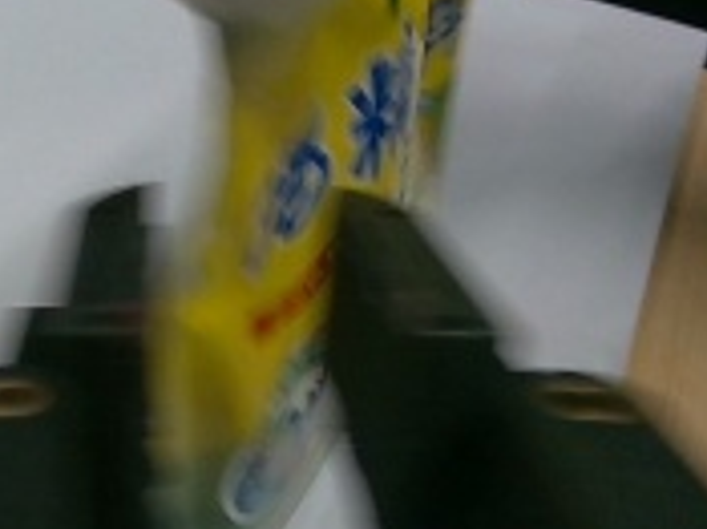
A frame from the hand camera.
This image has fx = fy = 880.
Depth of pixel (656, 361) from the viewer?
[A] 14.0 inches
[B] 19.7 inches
A
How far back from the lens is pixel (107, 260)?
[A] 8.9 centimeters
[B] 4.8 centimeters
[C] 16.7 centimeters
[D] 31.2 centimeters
A
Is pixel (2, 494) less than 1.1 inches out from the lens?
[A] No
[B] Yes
A
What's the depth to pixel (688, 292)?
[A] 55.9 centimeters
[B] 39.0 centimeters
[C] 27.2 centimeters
B
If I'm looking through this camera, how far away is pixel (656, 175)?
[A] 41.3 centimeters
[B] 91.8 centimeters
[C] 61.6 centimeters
A
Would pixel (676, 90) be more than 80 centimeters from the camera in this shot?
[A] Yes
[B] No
B
